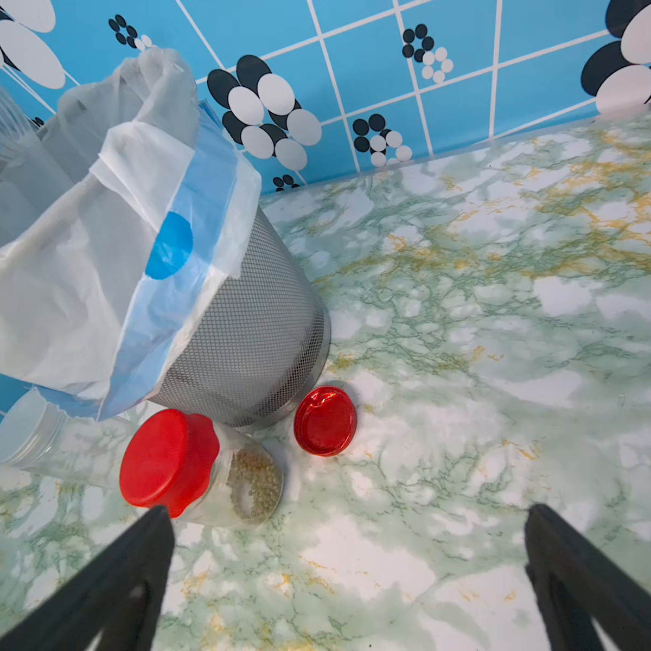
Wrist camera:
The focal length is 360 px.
In a left-right flipped copy of this image, is the gripper to the right or left of the red lid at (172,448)?
left
Someone facing the camera is told to glance toward the red lid. With 12 o'clock straight ahead, should they glance nearer 3 o'clock or 9 o'clock?
3 o'clock
